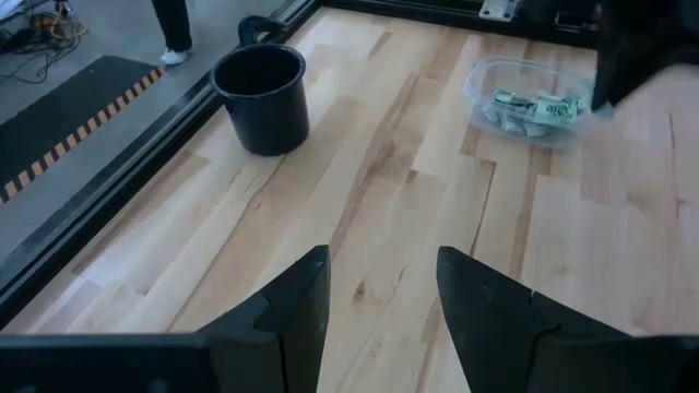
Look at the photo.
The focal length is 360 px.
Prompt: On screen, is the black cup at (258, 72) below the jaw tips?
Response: nope

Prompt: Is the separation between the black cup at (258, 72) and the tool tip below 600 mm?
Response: yep

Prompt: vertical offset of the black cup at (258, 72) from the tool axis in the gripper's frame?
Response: up: 55 mm

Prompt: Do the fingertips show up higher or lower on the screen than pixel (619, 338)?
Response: higher

